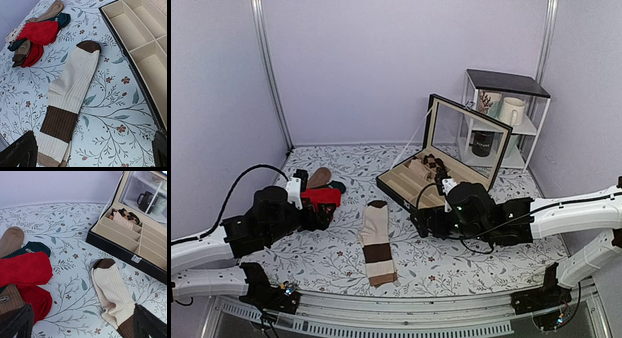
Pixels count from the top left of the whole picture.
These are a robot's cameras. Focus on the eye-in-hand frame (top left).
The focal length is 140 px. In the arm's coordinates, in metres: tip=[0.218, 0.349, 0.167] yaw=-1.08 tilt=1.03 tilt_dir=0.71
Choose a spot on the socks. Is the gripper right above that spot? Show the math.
Socks: at (69, 94)
Where the gripper would land: (126, 140)
Offset right in the image ≈ -0.108 m
Offset up in the image ≈ 0.102 m
Image right, in the arm's axes = (cos(yaw), sin(yaw)) = (cos(-1.08), sin(-1.08)) = (0.471, -0.882)
Image up, in the arm's axes = (-sin(yaw), cos(yaw)) = (0.882, 0.471)
Move = offset right * image right + offset up * image up = -0.108 * (0.471, -0.882) + 0.102 * (0.882, 0.471) = (0.039, 0.143) m
New position = tip + move = (0.218, 0.349) + (0.039, 0.143) = (0.257, 0.492) m
Length of the move = sqrt(0.039^2 + 0.143^2) = 0.148 m
Lined up (within 0.02 m)? 0.148 >= 0.02, so no
